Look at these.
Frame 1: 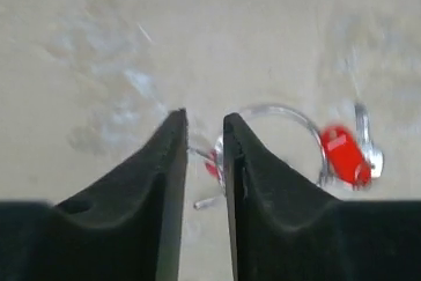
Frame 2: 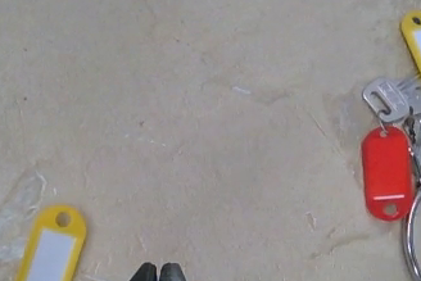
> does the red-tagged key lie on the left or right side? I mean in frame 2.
right
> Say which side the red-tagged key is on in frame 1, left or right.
right
